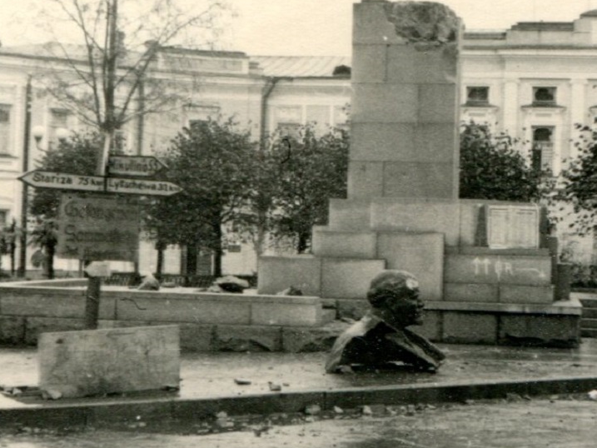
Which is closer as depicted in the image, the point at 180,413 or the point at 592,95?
the point at 180,413

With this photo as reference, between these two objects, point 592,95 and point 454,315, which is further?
point 592,95

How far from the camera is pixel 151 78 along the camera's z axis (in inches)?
1461

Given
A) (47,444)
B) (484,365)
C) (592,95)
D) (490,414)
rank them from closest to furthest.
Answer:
(47,444)
(490,414)
(484,365)
(592,95)

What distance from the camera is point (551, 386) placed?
12.2 m

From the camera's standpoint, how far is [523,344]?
16.3 metres

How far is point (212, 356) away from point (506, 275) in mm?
4741

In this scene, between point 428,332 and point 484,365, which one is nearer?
point 484,365

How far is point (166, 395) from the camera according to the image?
33.6 feet

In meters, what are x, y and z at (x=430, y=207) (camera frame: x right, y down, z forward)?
(1.98, -0.24, 16.96)

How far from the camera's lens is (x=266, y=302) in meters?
15.1

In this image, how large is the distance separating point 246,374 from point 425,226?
5.54 m

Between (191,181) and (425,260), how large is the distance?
2817cm

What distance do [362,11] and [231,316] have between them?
17.6ft

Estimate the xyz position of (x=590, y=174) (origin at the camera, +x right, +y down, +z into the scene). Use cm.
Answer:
(810, -138, 3120)

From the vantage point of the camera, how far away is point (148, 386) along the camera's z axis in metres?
10.4

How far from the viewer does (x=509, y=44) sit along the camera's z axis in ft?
173

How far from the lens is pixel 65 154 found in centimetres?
4560

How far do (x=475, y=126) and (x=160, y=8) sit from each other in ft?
43.2

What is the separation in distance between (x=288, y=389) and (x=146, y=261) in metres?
44.7

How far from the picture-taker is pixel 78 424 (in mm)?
9442

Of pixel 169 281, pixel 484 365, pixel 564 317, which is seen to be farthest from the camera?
pixel 169 281

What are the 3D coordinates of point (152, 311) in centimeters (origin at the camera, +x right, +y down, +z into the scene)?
(-196, 119, 1546)
